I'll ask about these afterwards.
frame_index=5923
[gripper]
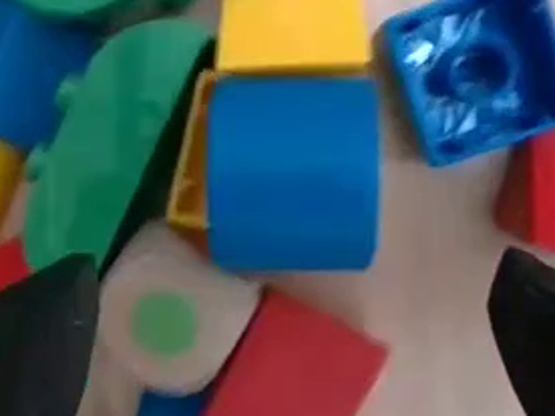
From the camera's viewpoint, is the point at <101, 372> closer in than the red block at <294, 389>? Nope.
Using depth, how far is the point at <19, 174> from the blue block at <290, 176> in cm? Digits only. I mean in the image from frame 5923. 7.5
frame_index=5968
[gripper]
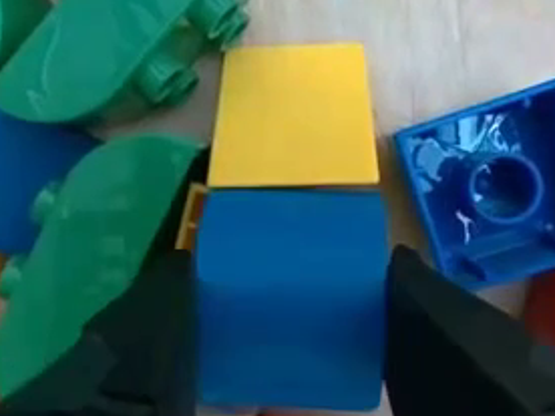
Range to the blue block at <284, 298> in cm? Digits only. 10.0
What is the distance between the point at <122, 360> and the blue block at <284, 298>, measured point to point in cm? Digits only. 3.6
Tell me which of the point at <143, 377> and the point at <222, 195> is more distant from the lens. point at <222, 195>
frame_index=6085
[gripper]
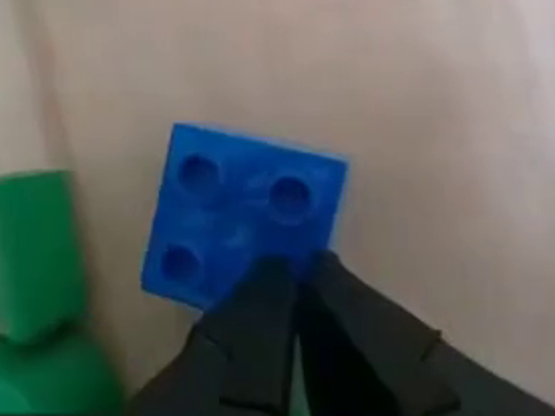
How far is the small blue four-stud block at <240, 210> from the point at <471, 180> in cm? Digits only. 4.3
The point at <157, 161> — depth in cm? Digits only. 12.5
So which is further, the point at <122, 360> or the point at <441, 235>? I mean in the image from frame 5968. point at <441, 235>
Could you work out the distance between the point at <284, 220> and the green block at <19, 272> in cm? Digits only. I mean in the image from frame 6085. 4.9
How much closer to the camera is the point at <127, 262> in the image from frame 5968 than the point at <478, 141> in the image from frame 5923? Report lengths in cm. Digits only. 2.5
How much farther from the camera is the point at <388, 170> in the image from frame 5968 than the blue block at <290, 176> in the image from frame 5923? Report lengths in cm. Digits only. 2.4
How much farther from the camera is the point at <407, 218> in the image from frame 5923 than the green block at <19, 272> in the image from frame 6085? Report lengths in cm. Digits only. 4.7
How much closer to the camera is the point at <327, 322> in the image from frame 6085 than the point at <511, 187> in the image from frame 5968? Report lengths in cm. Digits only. 3.6
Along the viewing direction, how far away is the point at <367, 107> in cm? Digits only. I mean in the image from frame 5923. 11.9
